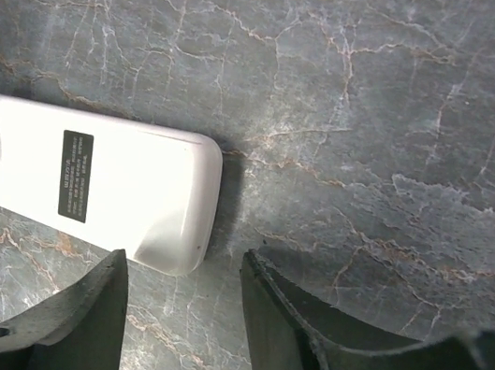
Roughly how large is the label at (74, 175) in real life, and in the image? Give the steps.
Physical span ≈ 3.6 cm
Edge pixels: (71, 219), (78, 133)
Span in the image = √((78 - 71)² + (219 - 133)²) = 86 px
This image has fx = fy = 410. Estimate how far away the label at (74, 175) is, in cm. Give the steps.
Depth = focal length · physical span / span in the image = 410 · 3.6 / 86 = 17.2 cm
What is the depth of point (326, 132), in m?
0.134
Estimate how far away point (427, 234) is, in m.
0.123
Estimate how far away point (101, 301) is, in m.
0.101
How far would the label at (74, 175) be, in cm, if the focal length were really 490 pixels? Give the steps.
Depth = focal length · physical span / span in the image = 490 · 3.6 / 86 = 20.5 cm
